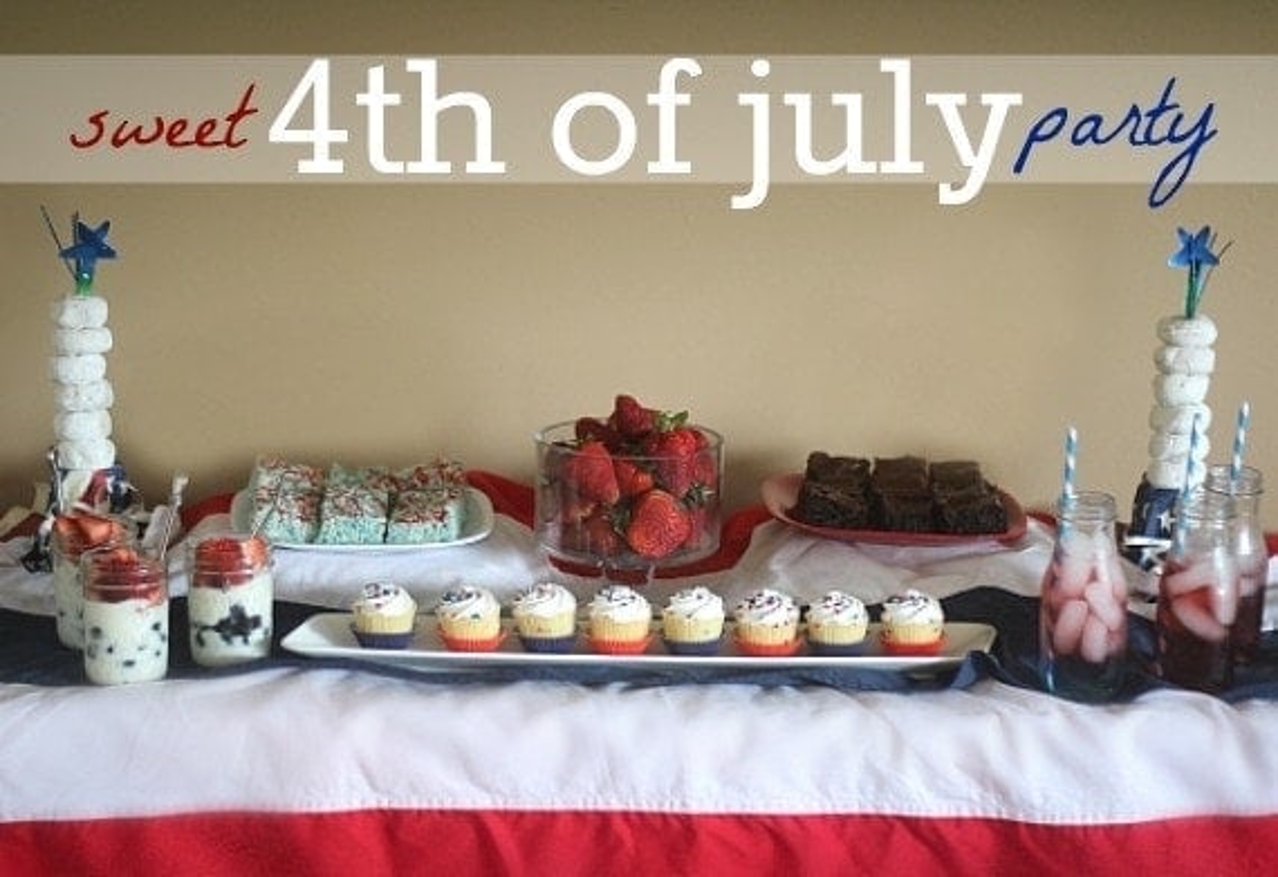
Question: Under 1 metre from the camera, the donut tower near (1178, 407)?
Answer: no

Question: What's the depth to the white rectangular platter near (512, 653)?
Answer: about 1.82 metres

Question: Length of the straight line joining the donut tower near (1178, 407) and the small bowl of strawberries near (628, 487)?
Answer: about 0.47 metres

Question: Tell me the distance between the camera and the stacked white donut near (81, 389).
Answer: about 2.04 metres

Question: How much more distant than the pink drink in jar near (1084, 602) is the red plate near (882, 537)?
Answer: about 0.28 metres

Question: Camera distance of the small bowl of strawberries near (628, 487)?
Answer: about 1.98 metres

